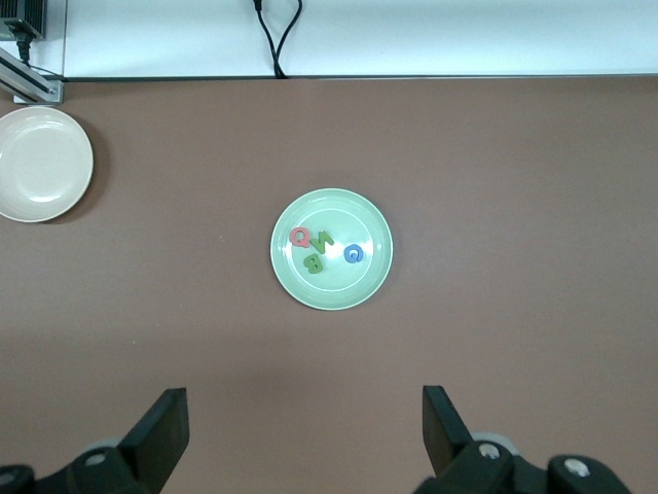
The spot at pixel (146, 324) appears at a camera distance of 0.663 meters.
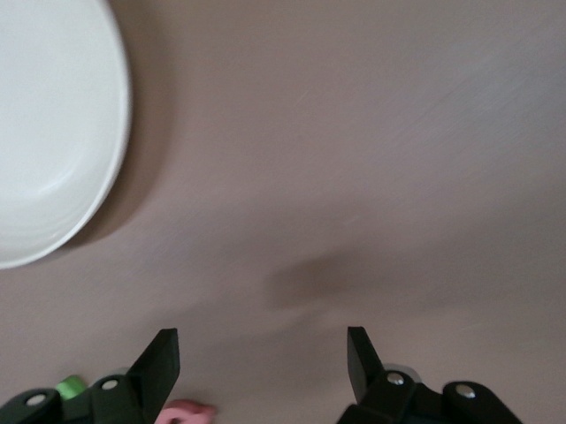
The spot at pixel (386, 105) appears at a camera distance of 0.181 meters.
